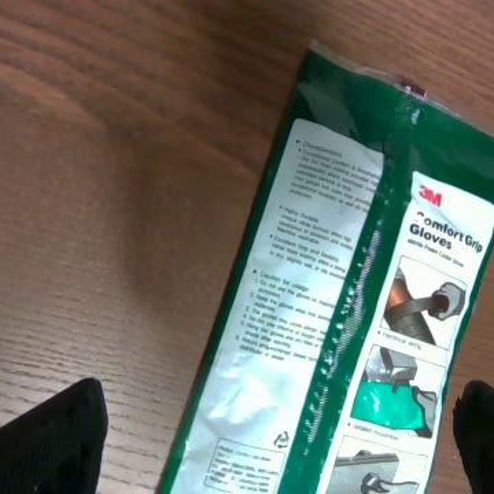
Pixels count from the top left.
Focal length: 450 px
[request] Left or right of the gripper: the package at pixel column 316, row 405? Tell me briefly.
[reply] The package at pixel column 316, row 405? right.
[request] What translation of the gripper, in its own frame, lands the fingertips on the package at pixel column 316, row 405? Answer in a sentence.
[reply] It's 19 mm right, 93 mm down and 91 mm forward in the gripper's frame.
